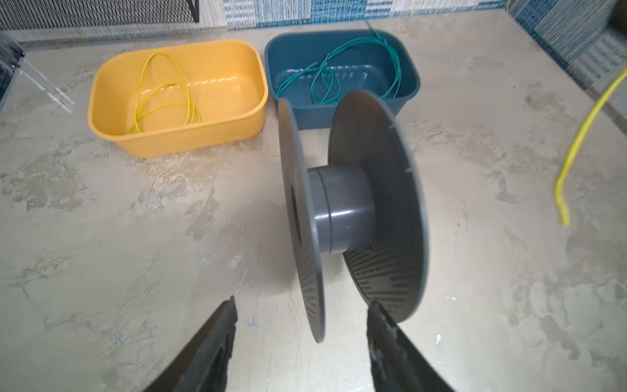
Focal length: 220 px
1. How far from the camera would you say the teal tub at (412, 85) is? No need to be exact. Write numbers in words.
Thirty-six centimetres
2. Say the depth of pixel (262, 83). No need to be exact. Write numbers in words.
Thirty-six centimetres
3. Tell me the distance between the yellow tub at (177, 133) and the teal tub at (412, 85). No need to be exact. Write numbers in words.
Thirty-seven centimetres
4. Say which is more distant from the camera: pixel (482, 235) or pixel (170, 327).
Pixel (482, 235)
